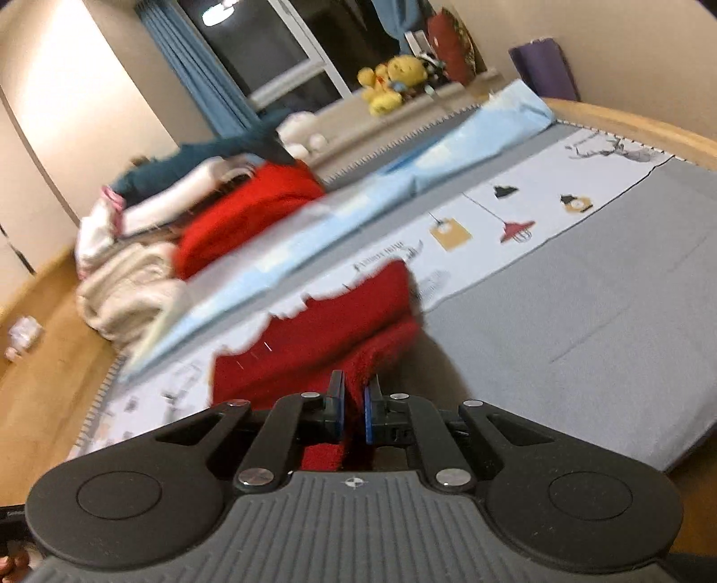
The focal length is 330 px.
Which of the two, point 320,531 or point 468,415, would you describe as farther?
point 468,415

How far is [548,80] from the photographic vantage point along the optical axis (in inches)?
37.85

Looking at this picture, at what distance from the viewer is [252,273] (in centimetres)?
102.7

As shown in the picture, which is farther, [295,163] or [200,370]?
[295,163]

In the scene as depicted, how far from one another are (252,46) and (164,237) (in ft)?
5.167

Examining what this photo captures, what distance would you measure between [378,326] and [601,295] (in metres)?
0.321

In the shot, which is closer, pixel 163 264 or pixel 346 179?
pixel 163 264

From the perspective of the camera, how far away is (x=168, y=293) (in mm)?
1083

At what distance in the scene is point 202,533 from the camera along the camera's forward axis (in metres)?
0.040

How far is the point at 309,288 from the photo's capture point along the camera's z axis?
2.610 ft

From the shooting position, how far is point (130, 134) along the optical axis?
1.219m

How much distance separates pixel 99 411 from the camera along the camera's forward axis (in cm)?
100.9

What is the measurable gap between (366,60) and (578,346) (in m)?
2.257

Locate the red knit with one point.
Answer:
(323, 341)

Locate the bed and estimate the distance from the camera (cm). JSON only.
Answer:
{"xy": [583, 314], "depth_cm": 34.7}

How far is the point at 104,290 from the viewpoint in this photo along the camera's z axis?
1115mm

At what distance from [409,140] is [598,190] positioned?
97.7 centimetres

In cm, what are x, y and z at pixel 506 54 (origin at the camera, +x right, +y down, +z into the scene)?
(66.3, -109.1, 108.2)

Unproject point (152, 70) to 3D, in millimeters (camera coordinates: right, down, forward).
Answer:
(-1153, -1300, 1288)
